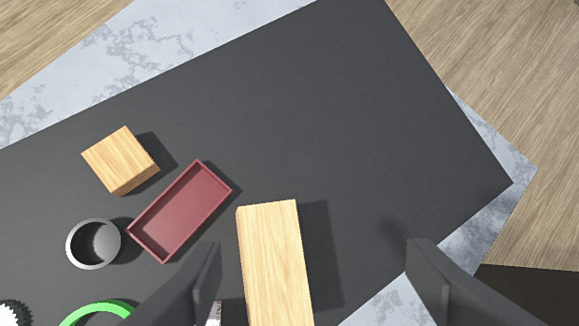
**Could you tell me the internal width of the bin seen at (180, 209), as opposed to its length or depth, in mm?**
54

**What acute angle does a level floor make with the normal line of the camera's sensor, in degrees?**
74

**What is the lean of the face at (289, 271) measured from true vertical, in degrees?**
90

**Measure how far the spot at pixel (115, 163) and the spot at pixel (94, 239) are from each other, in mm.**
93

